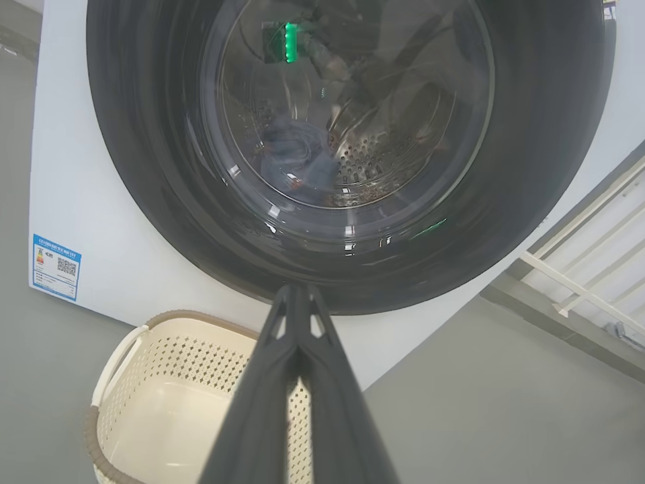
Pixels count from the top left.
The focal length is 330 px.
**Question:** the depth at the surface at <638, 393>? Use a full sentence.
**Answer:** The surface at <638, 393> lies at roughly 1583 mm from the camera.

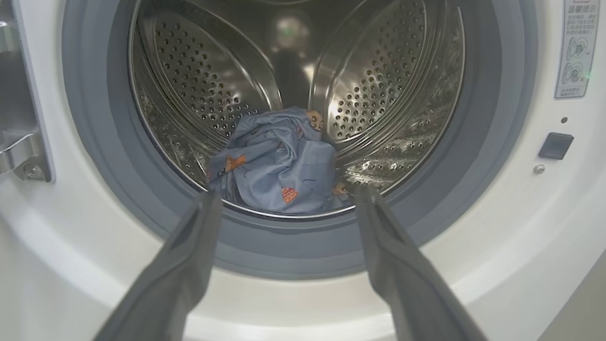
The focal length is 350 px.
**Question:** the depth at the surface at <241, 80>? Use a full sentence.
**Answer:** The surface at <241, 80> lies at roughly 586 mm from the camera.

